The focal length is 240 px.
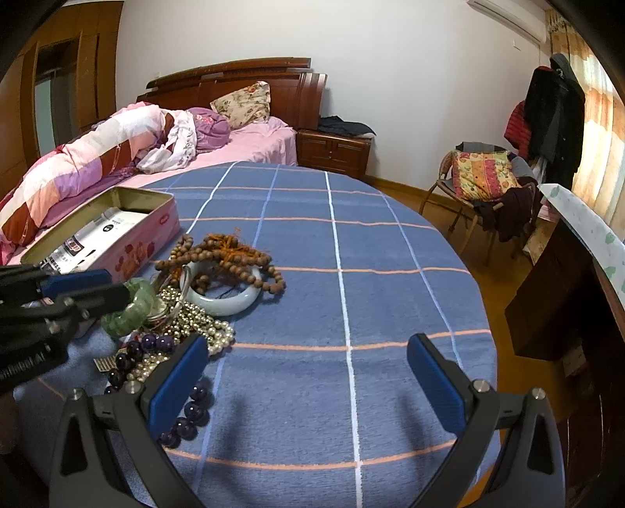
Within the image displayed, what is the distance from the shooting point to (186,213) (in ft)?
1.024

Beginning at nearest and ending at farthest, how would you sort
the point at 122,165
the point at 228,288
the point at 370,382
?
the point at 370,382 → the point at 228,288 → the point at 122,165

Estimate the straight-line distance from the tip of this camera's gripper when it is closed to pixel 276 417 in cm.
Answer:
6.2

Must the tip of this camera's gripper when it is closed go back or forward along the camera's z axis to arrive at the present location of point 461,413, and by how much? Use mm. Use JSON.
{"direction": "back", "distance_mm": 75}

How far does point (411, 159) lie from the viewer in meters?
1.800

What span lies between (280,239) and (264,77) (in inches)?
75.26

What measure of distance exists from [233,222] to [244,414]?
23.3 centimetres

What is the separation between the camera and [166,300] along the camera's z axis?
0.564 ft

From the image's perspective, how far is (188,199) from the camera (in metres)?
0.337

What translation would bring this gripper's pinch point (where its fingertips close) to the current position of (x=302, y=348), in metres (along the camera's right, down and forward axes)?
(-0.003, 0.025, 0.045)

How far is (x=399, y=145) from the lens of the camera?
1.752 m

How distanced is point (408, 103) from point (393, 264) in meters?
1.976

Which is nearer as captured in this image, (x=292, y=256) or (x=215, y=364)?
(x=215, y=364)

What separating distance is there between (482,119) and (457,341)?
226.2 centimetres

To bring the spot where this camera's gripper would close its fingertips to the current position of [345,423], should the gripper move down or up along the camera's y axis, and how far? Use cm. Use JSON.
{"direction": "down", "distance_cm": 6.3}

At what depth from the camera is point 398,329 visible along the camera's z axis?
187mm

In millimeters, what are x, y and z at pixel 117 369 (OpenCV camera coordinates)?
(-137, 75, 124)

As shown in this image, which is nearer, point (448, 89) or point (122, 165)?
point (122, 165)

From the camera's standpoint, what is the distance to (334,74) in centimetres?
148.0

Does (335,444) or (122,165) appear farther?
(122,165)

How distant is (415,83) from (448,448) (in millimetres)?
2191

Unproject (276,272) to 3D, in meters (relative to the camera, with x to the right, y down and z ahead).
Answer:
(-0.027, 0.005, 0.229)

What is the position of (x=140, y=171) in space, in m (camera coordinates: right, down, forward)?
(-0.767, -0.449, 0.865)

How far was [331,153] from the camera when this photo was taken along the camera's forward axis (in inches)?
62.23

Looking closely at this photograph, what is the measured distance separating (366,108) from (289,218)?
1.889 metres

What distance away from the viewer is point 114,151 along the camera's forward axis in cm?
67.6

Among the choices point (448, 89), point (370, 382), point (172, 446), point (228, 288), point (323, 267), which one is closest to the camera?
point (172, 446)
